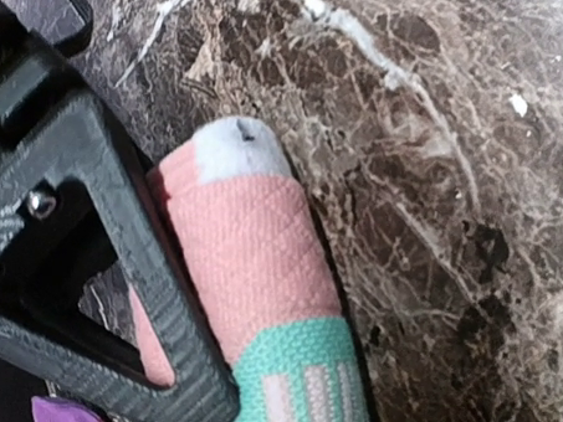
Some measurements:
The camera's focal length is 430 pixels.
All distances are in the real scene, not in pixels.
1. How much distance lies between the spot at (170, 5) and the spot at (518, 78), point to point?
13.7 cm
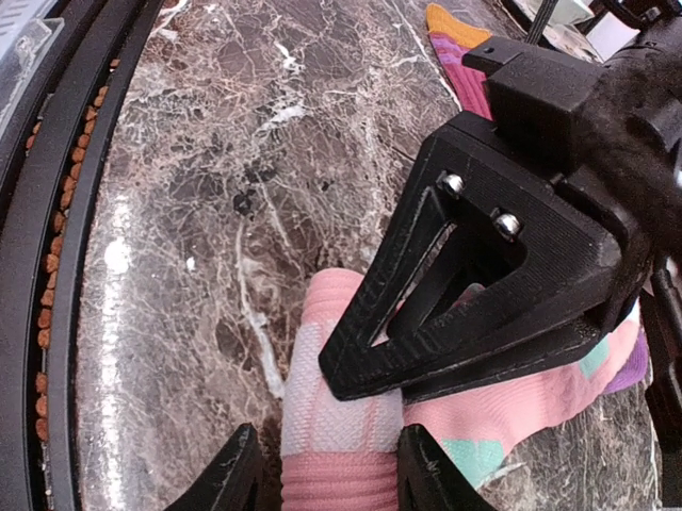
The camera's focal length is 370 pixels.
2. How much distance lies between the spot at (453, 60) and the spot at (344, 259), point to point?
19.4 cm
